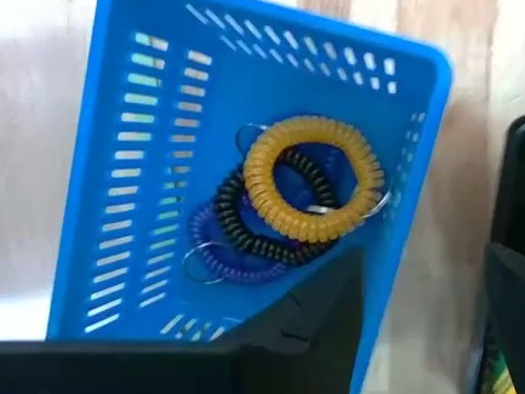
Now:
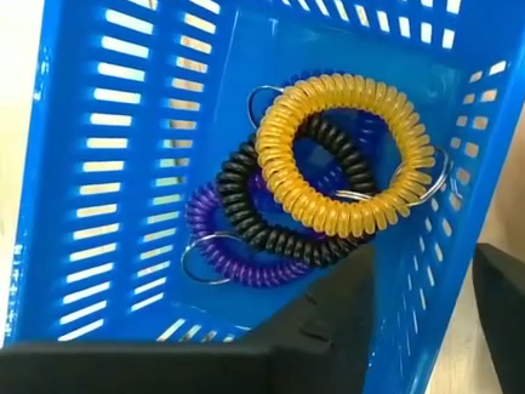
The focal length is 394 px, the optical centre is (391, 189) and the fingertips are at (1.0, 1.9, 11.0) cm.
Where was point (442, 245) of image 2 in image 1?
[385, 245]
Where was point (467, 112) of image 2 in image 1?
[406, 145]
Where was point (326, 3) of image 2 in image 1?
[297, 60]
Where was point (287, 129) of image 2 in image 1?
[268, 160]
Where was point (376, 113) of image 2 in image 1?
[337, 145]
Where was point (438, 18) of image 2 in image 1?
[382, 76]
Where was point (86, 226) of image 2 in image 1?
[109, 238]
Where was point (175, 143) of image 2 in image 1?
[174, 169]
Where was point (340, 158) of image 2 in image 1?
[310, 180]
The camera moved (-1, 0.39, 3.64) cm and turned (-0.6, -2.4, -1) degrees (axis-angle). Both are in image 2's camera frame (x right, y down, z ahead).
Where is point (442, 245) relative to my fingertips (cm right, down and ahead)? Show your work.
Match in image 1: (385, 245)
Lens distortion: small
Corrected for the turn = (385, 245) rotated by (0.6, 2.4, 1) degrees = (401, 241)
Disparity in x = 401 - 442 = -41 px
Pixels from centre = 401 - 391 = 10 px
Depth = (focal length × move right - pixels from centre × move ahead) / disparity = (394 × (-1) - 10 × 3.64) / (-41) = (-394 - 36.4) / (-41) = -430.4 / (-41) = 10.5 cm
Right of the camera = (x - centre x) × depth / focal length = (442 - 391) × 10.5 / 394 = 1.4 cm
Down from the camera = (y - centre y) × depth / focal length = (245 - 189) × 10.5 / 394 = 1.5 cm
From the fingertips = (right, down, depth) - fingertips = (1.4, 1.5, 10.5) - (1.0, 1.9, 11.0) = (0.4, -0.4, -0.5) cm
Would closing now pinch that exact spot? yes
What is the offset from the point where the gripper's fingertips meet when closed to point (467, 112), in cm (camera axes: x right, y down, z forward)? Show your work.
Match in image 1: (406, 145)
Lens distortion: small
Corrected for the turn = (406, 145) rotated by (0.6, 2.4, 1) degrees = (423, 141)
Disparity in x = 423 - 467 = -44 px
Pixels from centre = 423 - 391 = 32 px
Depth = (focal length × move right - pixels from centre × move ahead) / disparity = (394 × (-1) - 32 × 3.64) / (-44) = (-394 - 116.48) / (-44) = -510.48 / (-44) = 11.6 cm
Right of the camera = (x - centre x) × depth / focal length = (467 - 391) × 11.6 / 394 = 2.2 cm
Down from the camera = (y - centre y) × depth / focal length = (112 - 189) × 11.6 / 394 = -2.3 cm
From the fingertips = (right, down, depth) - fingertips = (2.2, -2.3, 11.6) - (1.0, 1.9, 11.0) = (1.2, -4.2, 0.6) cm
Would closing now pinch that exact spot? no
